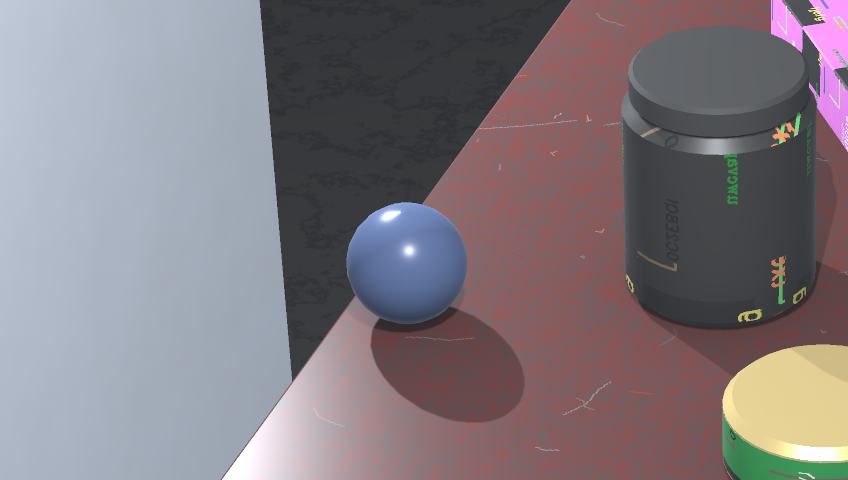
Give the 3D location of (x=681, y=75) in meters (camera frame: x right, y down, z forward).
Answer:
(0.114, -0.073, 1.552)

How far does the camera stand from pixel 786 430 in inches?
57.17

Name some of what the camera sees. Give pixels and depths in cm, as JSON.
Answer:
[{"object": "jar", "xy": [719, 176], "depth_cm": 153.6}]

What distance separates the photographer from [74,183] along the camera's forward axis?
1.865m

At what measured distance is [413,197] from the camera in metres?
3.235

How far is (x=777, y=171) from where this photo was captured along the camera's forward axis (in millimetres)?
1543

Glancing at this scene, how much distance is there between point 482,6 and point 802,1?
1.785m

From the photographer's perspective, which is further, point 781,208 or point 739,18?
point 739,18

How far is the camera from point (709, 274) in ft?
5.130

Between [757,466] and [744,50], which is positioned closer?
[757,466]

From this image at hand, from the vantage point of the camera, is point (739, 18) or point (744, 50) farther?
point (739, 18)

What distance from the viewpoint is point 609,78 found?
178.7cm

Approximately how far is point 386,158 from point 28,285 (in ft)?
4.857

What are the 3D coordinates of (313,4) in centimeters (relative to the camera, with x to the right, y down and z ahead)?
(-11.2, -24.0, 357.2)

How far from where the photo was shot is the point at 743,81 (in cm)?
154.4

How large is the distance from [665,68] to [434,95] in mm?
1843

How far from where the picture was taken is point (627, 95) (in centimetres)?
157.5

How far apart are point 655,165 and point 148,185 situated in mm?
481
